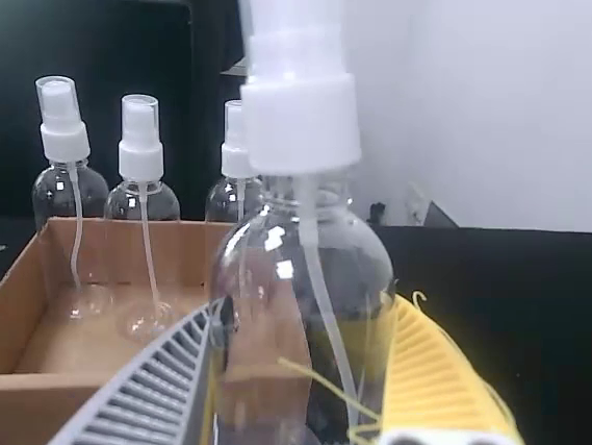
| the white wall at (526,106) camera distance | 1.21 meters |
| the surface at (201,206) observed depth | 0.67 meters |
| more remote of the surface at (532,169) and the surface at (261,277) | the surface at (532,169) |
| depth of the surface at (345,338) | 0.10 meters |
| Euclidean the surface at (201,206)–the white wall at (526,106) | 0.94 meters |
| viewer distance to the surface at (146,395) | 0.09 meters |
| 3D distance between the surface at (586,417) and the surface at (261,277) | 0.29 meters |
